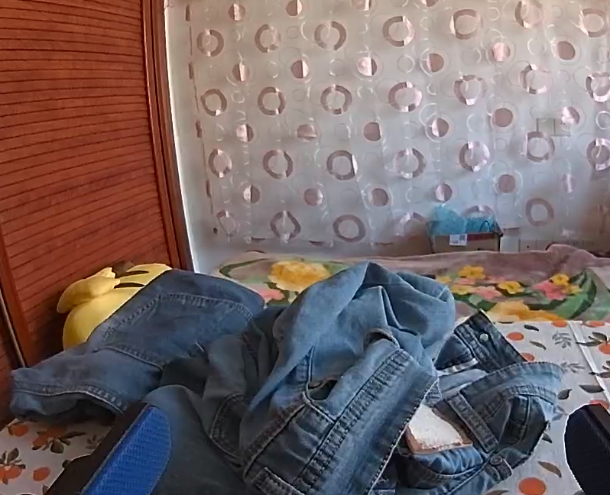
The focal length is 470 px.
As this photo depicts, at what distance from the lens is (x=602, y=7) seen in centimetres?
170.1

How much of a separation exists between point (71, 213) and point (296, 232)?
4.573 feet

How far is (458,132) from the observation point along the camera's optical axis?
6.760 ft

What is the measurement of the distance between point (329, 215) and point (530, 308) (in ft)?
4.504

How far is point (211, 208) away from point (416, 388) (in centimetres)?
235.2

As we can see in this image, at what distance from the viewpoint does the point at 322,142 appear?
2.252 meters

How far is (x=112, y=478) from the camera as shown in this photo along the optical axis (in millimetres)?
83

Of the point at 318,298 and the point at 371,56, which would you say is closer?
the point at 318,298

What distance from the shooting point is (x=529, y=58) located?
1875 millimetres

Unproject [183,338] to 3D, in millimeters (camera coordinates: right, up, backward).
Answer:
(-108, -78, -414)

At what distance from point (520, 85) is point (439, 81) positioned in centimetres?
36.1

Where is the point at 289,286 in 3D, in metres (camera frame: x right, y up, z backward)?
(-0.043, -0.106, -1.314)

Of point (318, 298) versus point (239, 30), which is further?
point (239, 30)

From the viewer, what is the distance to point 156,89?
1454mm

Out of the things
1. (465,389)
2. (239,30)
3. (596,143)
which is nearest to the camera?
(465,389)

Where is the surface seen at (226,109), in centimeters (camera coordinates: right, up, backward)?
(-40.2, 68.9, -236.0)

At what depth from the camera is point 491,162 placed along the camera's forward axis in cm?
204.2

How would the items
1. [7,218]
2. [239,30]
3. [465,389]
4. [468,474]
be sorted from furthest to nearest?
[239,30], [7,218], [465,389], [468,474]

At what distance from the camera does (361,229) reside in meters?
2.285

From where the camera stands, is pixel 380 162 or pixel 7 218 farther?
pixel 380 162

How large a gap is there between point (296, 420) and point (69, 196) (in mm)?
1078

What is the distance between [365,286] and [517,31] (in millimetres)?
1991

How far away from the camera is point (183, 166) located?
250.6cm
